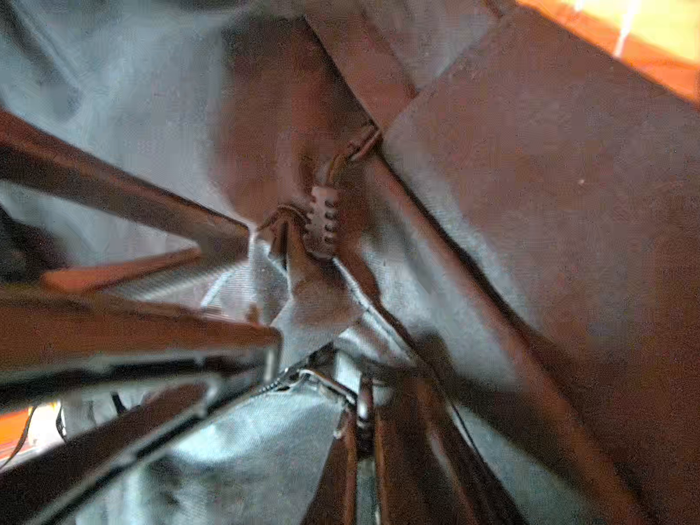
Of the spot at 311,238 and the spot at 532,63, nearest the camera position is the spot at 532,63.
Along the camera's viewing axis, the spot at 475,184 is 4 inches out.
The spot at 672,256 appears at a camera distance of 3 inches.
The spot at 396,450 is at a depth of 3 inches.
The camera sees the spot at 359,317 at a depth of 5 inches.
